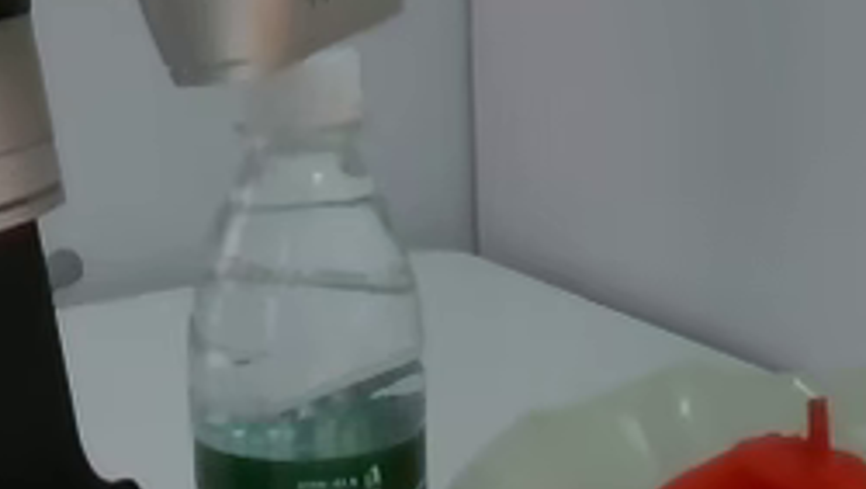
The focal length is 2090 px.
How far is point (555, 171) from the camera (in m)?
1.01
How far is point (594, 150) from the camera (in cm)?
97.9
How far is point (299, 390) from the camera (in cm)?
51.4
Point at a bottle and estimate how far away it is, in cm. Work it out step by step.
Pixel: (306, 338)
Opposite edges: (192, 412), (424, 406)
Size in the image = sqrt((424 - 192)^2 + (412 - 406)^2) = 232 px
Real size ≈ 5.8 cm
Distance from the camera = focal length * real size / size in the image = 2090 * 5.8 / 232 = 52.2 cm
